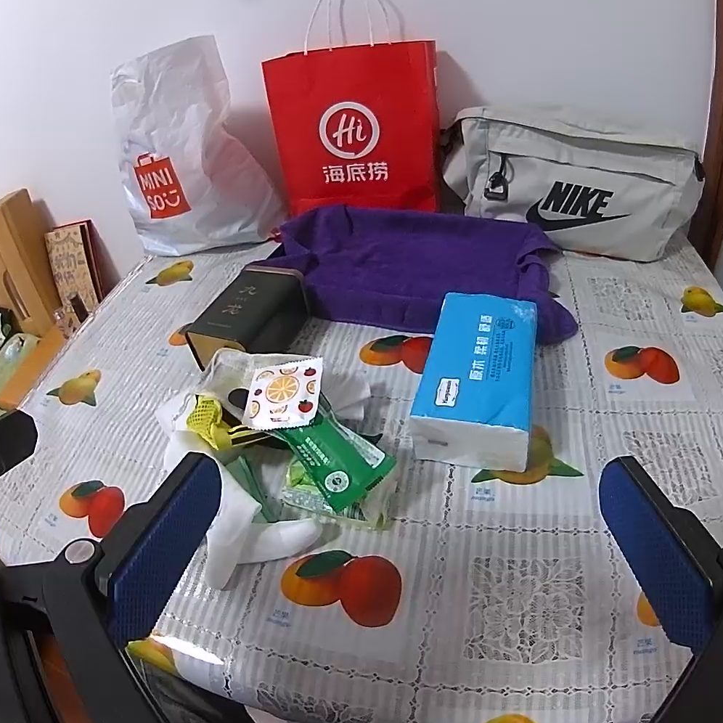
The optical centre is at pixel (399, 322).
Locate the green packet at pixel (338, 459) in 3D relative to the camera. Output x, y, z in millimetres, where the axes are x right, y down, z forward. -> [-51, 92, 305]
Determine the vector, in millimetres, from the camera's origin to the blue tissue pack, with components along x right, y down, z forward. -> [44, 54, 317]
